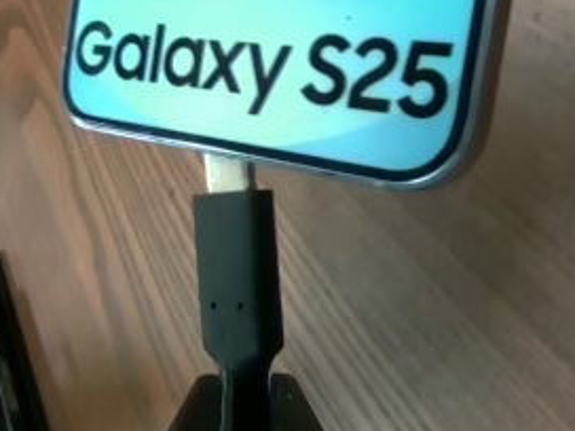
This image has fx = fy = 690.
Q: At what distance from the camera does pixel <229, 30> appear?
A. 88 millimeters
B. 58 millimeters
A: A
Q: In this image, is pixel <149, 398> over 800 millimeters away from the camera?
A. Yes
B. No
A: B
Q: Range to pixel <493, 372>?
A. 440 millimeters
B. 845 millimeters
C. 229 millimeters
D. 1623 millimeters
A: C
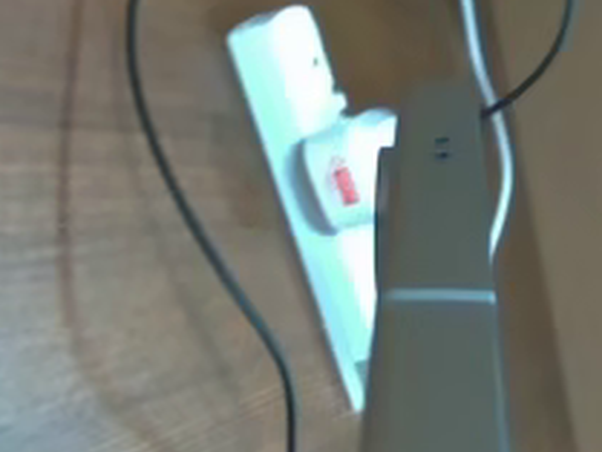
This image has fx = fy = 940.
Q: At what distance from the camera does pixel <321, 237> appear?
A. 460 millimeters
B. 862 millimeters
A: A
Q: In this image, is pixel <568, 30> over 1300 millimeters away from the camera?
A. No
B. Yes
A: A
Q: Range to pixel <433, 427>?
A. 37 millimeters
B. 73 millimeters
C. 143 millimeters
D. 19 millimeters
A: B
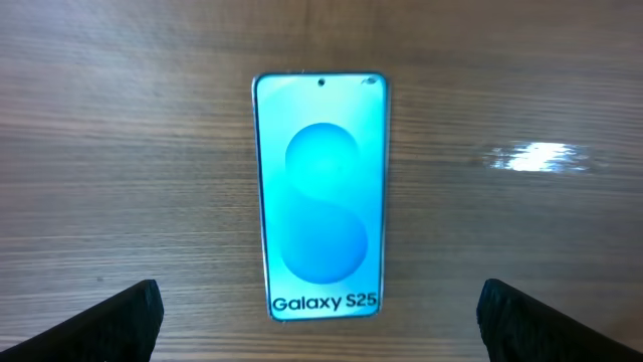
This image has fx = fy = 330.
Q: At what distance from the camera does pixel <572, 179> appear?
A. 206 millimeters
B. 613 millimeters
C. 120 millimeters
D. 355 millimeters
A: A
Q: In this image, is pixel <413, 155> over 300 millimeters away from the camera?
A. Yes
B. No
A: B
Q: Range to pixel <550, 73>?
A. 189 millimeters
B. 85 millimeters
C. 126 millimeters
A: A
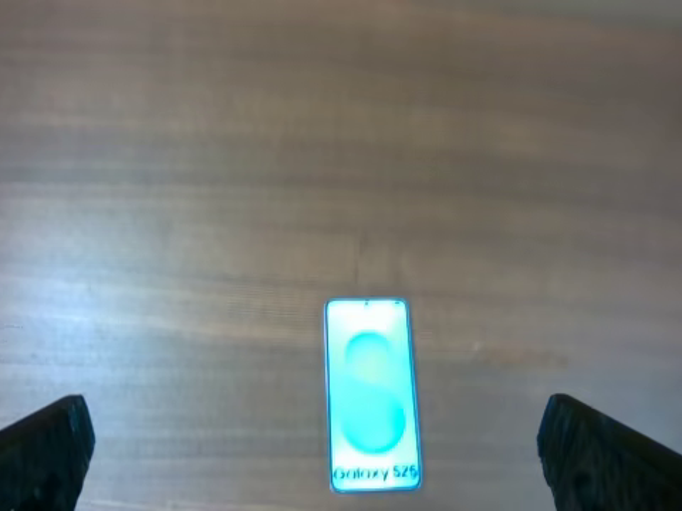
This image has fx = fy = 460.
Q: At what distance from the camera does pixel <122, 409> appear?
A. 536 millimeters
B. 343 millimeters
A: B
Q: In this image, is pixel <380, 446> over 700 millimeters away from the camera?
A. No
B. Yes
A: A
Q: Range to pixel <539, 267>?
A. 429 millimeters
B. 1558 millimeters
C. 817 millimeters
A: A
